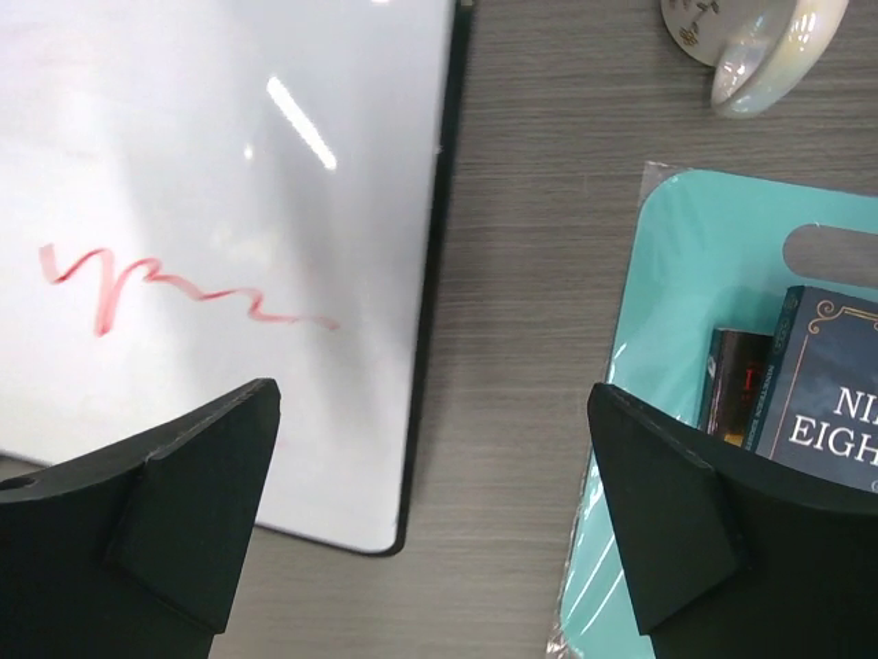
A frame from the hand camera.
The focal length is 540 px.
[request] Am I, at my fingertips, closer than 46 centimetres to the teal board at pixel (x=686, y=357)? (Y/N)
[reply] Y
[request] Tool tip moves 11 centimetres along its heading. Still short of the mug at pixel (x=752, y=44) afterwards? (Y/N)
[reply] Y
[request] Estimate how far the mug at pixel (x=752, y=44) sits to the left or right of the gripper tips.
[reply] right: 15.0 centimetres
